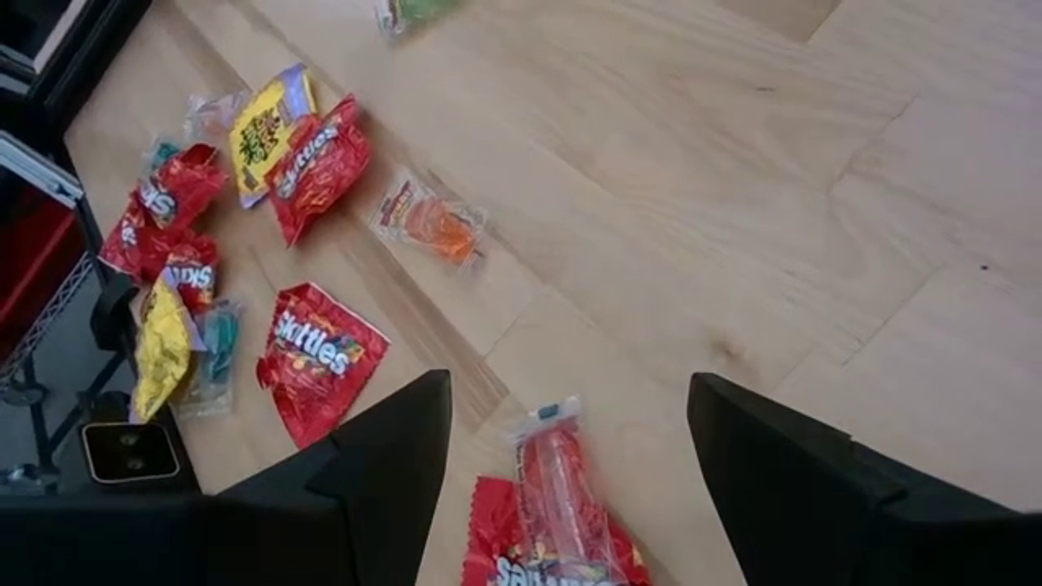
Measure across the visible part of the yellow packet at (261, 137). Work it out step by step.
Real span ≈ 8.9 cm
Edge pixels: (236, 179), (305, 66)
Apparent span = √((305 − 236)² + (179 − 66)²) = 132 px
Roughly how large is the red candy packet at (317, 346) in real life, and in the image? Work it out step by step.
Real span ≈ 6.2 cm
Edge pixels: (276, 404), (345, 307)
Apparent span = √((345 − 276)² + (404 − 307)²) = 119 px
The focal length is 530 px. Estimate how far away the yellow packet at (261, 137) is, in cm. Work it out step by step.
Distance from the camera = focal length × real span / apparent span = 530 × 8.9 / 132 = 35.7 cm
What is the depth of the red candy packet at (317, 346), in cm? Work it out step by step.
Distance from the camera = focal length × real span / apparent span = 530 × 6.2 / 119 = 27.6 cm
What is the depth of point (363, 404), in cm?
26.8
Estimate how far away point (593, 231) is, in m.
0.232
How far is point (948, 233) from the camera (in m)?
0.171
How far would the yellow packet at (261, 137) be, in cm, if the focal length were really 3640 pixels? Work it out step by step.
Distance from the camera = focal length × real span / apparent span = 3640 × 8.9 / 132 = 245.4 cm
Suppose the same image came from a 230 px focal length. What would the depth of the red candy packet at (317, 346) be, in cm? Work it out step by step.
Distance from the camera = focal length × real span / apparent span = 230 × 6.2 / 119 = 12.0 cm
